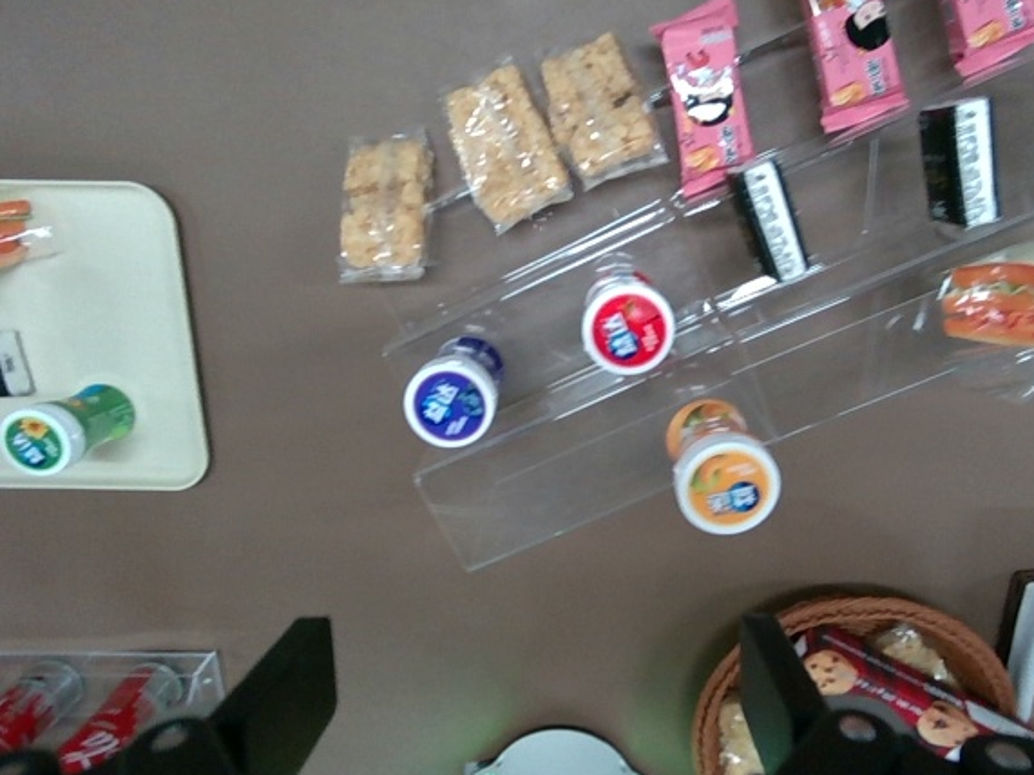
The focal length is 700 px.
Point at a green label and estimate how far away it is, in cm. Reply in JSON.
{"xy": [33, 444], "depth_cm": 53.0}
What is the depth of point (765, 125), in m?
0.541
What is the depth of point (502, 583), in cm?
65.5
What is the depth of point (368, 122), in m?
0.544
